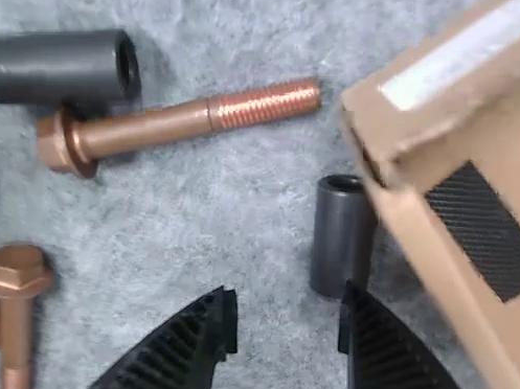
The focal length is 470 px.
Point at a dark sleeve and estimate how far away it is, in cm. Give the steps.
Pixel: (342, 250)
Endpoints: (338, 298), (350, 174)
Apparent span = √((350 - 338)² + (298 - 174)²) = 125 px
Real span ≈ 3.6 cm
Distance = focal length × real span / apparent span = 470 × 3.6 / 125 = 13.5 cm
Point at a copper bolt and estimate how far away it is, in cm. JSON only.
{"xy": [176, 123], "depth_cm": 12.3}
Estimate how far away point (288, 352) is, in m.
0.168
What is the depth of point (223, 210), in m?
0.144
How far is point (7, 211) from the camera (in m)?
0.146
